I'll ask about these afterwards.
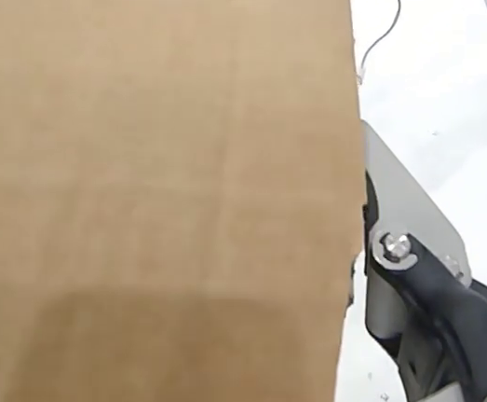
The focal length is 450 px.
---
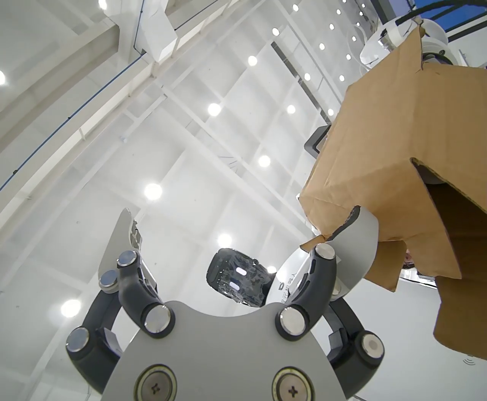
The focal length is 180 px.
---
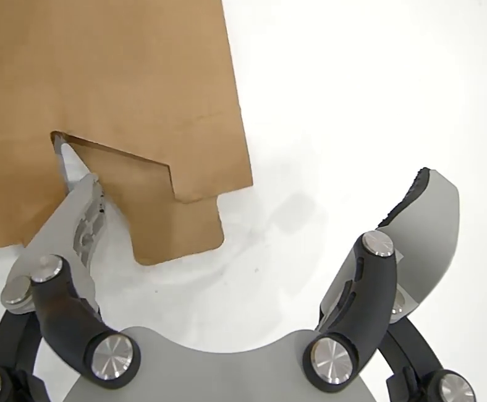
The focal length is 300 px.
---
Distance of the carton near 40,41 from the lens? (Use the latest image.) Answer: About 10.9 cm.
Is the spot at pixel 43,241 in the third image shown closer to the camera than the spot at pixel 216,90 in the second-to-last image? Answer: Yes.
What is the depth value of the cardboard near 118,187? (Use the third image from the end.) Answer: About 6.8 cm.
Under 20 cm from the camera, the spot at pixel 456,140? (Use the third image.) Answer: No.
